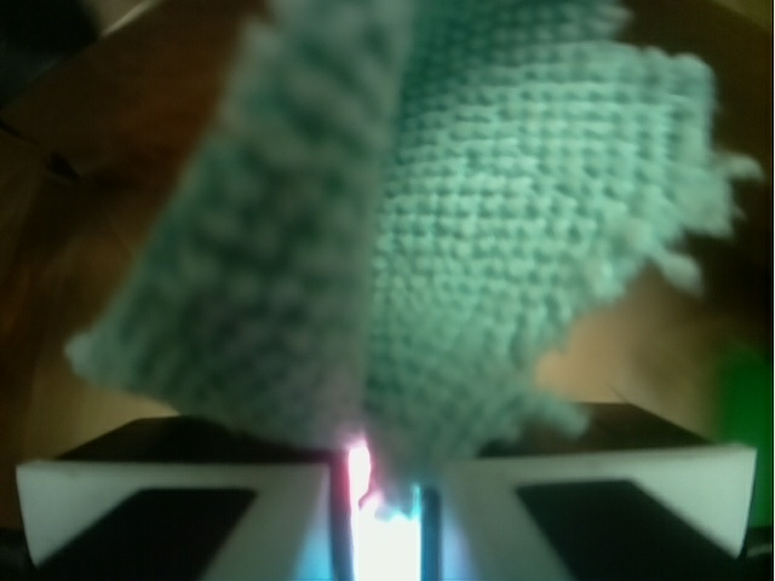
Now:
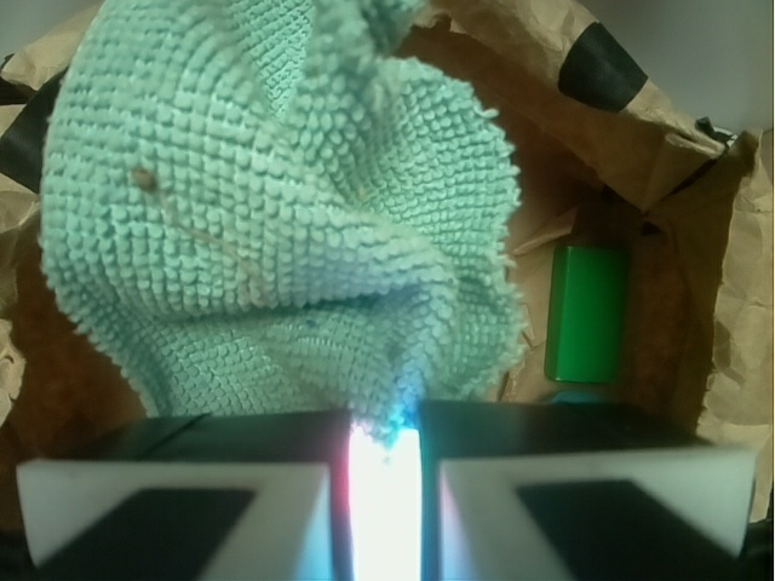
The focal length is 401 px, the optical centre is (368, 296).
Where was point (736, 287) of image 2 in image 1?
out of view
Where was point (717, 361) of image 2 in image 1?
out of view
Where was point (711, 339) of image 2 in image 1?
out of view
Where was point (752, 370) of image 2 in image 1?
out of view
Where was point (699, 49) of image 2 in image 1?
out of view
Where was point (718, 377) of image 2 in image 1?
out of view
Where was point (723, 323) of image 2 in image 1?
out of view
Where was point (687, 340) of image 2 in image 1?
out of view
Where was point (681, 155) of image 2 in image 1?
out of view
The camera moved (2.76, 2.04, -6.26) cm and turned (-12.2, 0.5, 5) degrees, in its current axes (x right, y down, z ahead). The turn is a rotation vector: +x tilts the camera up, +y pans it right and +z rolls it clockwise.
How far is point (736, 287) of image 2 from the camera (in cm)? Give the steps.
Same point in image 1: out of view, so can't triangulate
Depth by eye ≈ 8.6 cm
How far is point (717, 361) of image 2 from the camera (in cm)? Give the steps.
Same point in image 1: out of view, so can't triangulate
Depth by eye ≈ 9.2 cm
